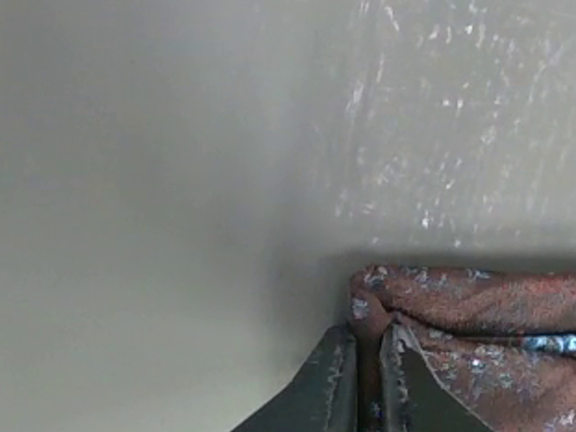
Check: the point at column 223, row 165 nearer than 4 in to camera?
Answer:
No
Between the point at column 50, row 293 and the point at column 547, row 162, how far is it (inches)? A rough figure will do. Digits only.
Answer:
4
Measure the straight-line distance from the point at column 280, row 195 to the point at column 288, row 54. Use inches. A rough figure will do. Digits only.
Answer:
1
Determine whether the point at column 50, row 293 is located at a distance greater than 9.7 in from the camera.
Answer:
No
